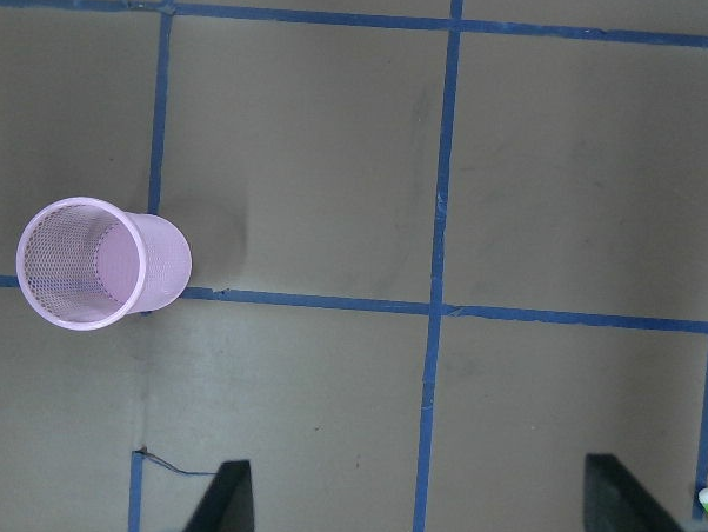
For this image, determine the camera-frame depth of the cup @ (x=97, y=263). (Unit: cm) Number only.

46.6

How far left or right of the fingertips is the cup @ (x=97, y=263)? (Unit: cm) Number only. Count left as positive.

+24.9

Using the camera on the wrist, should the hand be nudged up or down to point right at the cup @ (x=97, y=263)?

up

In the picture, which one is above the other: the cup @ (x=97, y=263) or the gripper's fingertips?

the cup @ (x=97, y=263)

